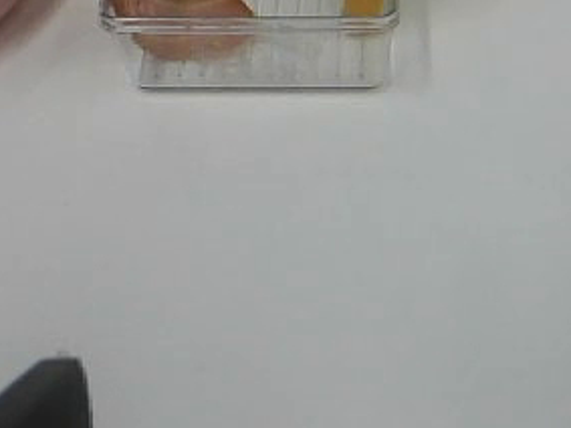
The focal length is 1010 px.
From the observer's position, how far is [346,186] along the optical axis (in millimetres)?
435

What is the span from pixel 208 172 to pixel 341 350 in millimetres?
106

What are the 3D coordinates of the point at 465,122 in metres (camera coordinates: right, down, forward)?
(0.081, -0.042, 0.451)

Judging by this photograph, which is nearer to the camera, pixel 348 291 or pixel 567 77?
pixel 348 291

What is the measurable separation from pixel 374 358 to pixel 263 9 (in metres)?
0.204

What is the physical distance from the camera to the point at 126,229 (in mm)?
432

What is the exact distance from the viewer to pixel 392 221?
422 mm

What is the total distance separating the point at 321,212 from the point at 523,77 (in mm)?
120

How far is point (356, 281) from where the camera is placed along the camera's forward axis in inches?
16.01

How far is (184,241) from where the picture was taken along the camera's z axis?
426mm

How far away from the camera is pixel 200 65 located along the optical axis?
18.36 inches

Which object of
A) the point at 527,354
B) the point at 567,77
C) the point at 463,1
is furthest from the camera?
the point at 463,1

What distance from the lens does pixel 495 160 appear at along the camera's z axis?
437mm

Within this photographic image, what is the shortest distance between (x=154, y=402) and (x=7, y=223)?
0.364 ft

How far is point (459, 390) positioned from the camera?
0.375 metres

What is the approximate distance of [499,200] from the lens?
0.424 meters

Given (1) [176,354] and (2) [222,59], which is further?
(2) [222,59]

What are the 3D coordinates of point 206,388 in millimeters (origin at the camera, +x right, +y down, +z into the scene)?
(-29, 65, 385)

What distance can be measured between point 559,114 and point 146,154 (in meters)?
0.187

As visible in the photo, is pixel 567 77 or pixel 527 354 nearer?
pixel 527 354

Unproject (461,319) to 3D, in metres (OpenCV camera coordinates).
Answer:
(0.068, 0.041, 0.392)

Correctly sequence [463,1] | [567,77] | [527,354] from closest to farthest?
[527,354]
[567,77]
[463,1]

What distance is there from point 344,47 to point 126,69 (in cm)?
11.0
